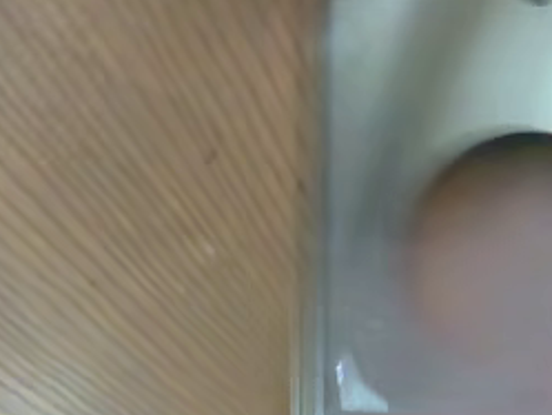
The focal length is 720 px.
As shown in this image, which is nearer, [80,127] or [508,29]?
[508,29]

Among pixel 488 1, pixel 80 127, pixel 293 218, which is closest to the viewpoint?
pixel 488 1

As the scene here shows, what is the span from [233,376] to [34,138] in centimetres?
14.9

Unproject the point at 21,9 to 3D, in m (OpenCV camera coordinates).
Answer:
(-0.055, -0.042, 0.159)

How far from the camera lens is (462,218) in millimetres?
129

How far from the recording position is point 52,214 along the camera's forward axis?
0.198 meters

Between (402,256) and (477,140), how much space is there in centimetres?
2.4

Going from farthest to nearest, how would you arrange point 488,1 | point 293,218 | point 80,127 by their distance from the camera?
1. point 293,218
2. point 80,127
3. point 488,1

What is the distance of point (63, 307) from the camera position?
0.730 feet

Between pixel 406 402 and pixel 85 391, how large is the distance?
0.159 meters

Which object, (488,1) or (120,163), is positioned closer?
(488,1)

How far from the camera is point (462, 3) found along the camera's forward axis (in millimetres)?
123

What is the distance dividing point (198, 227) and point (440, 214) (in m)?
0.111

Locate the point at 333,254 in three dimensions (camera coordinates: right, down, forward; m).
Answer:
(0.010, 0.009, 0.131)

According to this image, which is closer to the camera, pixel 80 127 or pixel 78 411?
pixel 80 127

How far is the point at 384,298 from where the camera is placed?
0.429 ft

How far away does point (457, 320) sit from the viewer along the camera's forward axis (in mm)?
130

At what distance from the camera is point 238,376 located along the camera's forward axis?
29.4 cm

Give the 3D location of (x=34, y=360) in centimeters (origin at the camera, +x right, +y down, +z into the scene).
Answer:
(-8.0, 5.1, 23.3)

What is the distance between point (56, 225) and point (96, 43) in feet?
0.182

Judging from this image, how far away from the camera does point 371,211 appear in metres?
0.130

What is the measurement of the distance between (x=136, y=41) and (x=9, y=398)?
0.442 feet

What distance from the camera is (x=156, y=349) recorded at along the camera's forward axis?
0.258 meters
